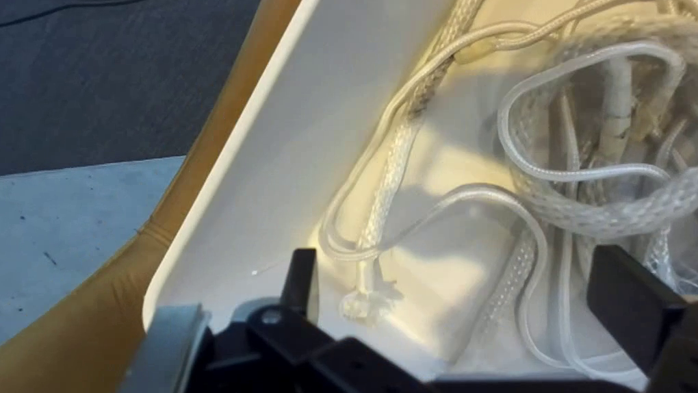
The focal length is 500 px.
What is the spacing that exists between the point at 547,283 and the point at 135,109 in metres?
1.175

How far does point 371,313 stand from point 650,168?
19.6cm

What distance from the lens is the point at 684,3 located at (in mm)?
273

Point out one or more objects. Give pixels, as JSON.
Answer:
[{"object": "thin cord", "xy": [510, 201]}, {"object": "thick braided white rope", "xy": [613, 218]}]

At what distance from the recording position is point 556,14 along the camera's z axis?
29.5 cm

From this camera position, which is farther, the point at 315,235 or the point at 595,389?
the point at 315,235

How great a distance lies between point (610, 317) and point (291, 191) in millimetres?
186

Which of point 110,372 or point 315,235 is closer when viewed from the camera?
point 110,372

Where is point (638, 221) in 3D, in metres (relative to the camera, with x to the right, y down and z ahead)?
(0.169, 0.015, 0.288)

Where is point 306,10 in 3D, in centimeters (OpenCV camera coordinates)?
(-1.6, -7.2, 19.8)

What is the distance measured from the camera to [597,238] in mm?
300

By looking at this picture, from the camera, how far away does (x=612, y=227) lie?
28.8cm

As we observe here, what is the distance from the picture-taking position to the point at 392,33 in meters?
0.274

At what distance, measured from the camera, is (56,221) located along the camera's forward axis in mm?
615

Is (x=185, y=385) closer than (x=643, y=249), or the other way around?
(x=185, y=385)

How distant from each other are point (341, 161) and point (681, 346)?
24.7 centimetres

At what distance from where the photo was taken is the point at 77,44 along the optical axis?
1.275 meters

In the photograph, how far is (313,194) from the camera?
1.046 ft
